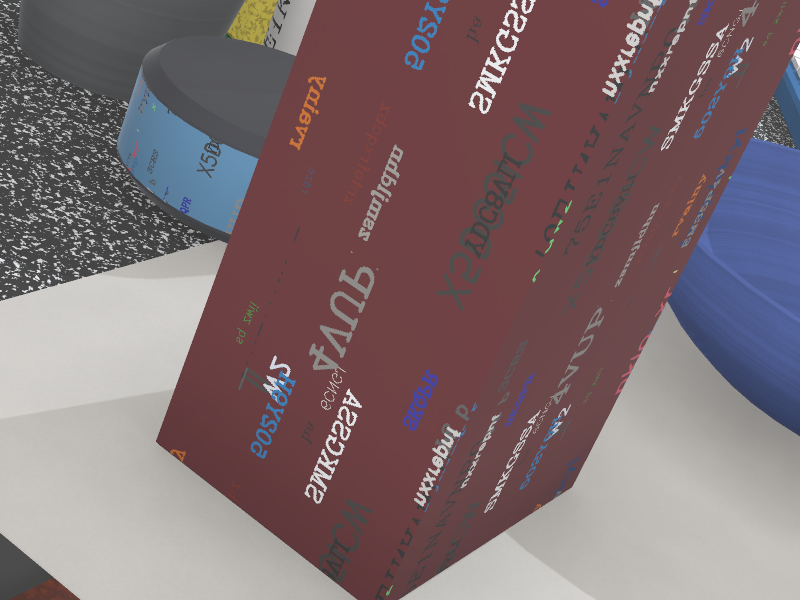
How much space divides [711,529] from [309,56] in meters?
0.182

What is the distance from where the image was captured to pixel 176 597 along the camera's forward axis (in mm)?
320

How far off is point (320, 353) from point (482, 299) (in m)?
0.042

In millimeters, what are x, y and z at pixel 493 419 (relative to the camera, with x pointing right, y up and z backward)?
(19, -25, -330)

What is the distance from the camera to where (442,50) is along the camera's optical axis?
303 mm

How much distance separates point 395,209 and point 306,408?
50 millimetres

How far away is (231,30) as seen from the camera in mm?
601

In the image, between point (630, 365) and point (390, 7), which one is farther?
point (630, 365)

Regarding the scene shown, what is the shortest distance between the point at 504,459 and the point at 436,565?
0.028 m

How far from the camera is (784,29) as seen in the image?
345 millimetres

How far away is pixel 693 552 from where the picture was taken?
1.345ft

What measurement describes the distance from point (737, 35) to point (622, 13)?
0.049 meters

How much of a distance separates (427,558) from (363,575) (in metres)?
0.016

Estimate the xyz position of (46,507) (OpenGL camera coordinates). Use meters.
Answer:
(-0.073, -0.043, -0.330)

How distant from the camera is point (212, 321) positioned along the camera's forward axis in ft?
1.138

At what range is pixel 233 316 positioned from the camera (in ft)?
1.127

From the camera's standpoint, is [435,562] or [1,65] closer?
[435,562]

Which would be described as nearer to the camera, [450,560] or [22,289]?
[450,560]

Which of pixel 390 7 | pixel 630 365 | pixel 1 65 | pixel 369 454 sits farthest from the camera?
pixel 1 65

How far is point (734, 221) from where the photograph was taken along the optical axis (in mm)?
571

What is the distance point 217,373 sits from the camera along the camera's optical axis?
349 millimetres

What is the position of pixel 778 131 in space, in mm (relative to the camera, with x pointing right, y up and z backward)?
(190, 85, -800)

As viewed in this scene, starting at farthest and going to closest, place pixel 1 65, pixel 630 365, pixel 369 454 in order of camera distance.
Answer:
pixel 1 65 → pixel 630 365 → pixel 369 454
